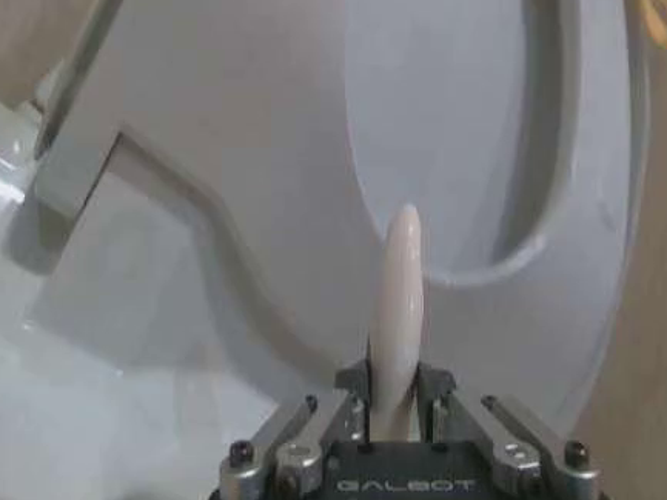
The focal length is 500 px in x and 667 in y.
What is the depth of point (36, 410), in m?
0.231
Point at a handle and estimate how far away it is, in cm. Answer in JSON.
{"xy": [402, 283], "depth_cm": 19.3}
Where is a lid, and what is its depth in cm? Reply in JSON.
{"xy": [247, 53], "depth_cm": 26.1}
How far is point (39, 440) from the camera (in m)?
0.224
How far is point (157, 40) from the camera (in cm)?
24.7
